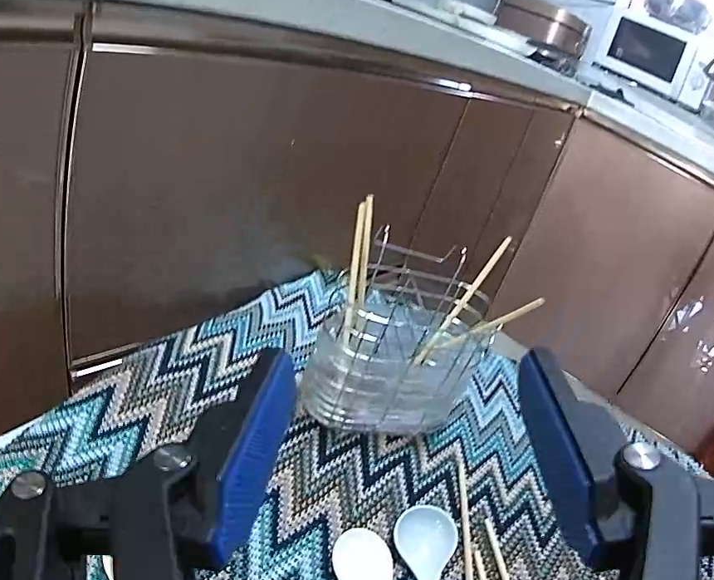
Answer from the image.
Seen from the camera, which is farther off, the surface at column 463, row 492 or the surface at column 511, row 178?
Options: the surface at column 511, row 178 | the surface at column 463, row 492
the surface at column 511, row 178
Is it the surface at column 264, row 12 or the surface at column 538, row 321 that's closer to the camera?
Options: the surface at column 538, row 321 | the surface at column 264, row 12
the surface at column 264, row 12
What's the range from the camera to the surface at column 457, row 209?
Options: 43.2 cm | 62.0 cm | 89.1 cm
89.1 cm
